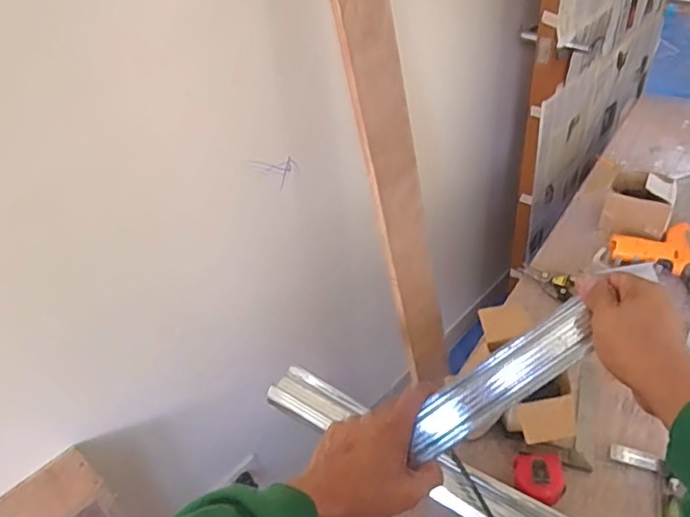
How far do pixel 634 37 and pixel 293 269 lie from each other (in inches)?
44.69

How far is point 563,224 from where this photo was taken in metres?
1.16

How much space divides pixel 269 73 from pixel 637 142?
3.161ft

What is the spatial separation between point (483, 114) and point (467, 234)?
344 mm

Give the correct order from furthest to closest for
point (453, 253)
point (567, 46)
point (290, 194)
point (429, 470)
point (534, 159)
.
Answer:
point (453, 253), point (534, 159), point (567, 46), point (290, 194), point (429, 470)

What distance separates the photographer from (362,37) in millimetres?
786

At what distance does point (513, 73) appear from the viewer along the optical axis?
55.37 inches

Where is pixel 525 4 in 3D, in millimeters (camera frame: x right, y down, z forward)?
(413, -582, 1302)

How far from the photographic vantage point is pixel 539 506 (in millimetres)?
704

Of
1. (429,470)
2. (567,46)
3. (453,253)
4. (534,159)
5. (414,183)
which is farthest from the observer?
(453,253)

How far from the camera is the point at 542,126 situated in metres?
1.30

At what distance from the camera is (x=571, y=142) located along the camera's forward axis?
1464 millimetres

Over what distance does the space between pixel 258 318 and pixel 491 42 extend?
807 millimetres

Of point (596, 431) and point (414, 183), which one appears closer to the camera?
point (596, 431)

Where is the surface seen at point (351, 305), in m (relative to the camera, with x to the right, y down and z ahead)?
(0.017, 0.098, 1.229)

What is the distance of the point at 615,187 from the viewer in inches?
44.78

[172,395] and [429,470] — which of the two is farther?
[172,395]

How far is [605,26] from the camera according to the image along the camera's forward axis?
1327 millimetres

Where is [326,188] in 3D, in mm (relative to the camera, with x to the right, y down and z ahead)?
(-33, -130, 1078)

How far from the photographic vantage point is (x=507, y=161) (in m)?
1.57

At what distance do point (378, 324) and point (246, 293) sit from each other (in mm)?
317

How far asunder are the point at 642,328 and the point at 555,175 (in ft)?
3.60
